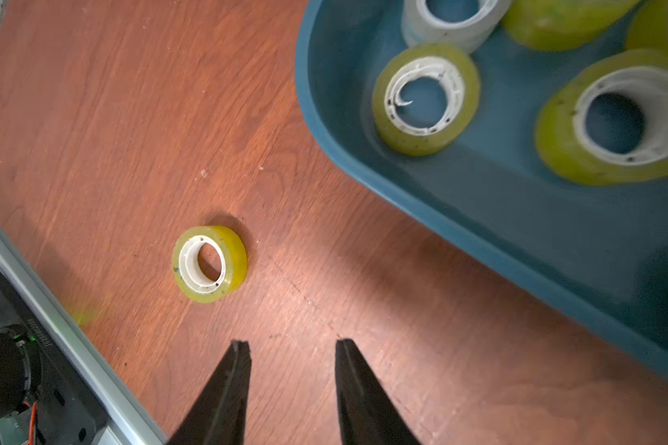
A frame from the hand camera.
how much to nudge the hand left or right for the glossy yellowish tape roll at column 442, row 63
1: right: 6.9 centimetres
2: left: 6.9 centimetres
1
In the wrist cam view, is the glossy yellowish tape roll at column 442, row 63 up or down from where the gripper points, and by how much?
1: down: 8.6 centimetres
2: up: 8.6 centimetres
2
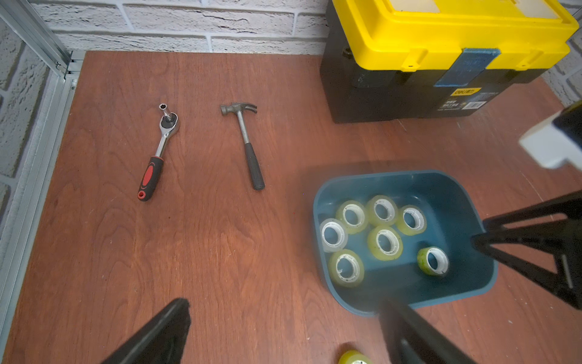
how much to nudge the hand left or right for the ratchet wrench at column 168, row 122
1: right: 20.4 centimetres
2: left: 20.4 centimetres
2
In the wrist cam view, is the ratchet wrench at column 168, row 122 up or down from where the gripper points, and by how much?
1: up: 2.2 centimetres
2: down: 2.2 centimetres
1
